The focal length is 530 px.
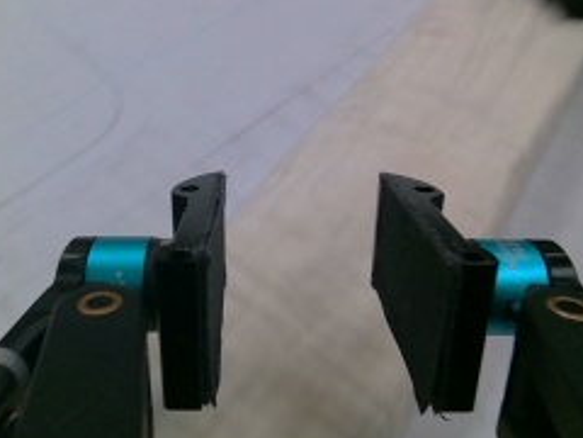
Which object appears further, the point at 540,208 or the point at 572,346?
the point at 540,208

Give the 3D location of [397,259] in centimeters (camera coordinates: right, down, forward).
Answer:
(1.8, 0.7, 9.5)

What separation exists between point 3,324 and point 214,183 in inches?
3.83

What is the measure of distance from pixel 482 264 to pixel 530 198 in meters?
0.137

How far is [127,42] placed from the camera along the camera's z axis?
227 mm

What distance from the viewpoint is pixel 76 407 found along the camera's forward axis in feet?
0.167

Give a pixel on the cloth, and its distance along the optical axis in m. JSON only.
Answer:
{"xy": [416, 105], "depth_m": 0.216}

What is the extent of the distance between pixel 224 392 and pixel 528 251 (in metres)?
0.094

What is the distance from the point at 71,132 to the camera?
19.5cm

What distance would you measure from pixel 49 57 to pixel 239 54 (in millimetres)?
82

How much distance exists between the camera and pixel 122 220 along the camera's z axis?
175mm

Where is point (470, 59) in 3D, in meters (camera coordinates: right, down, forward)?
(0.077, -0.069, 0.231)

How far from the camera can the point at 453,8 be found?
24.8 centimetres

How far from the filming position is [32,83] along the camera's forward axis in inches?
8.17

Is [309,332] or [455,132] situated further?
[455,132]

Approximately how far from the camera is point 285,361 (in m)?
0.154

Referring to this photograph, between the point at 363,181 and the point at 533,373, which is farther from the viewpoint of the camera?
the point at 363,181

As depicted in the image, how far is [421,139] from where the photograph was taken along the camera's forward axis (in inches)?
8.12
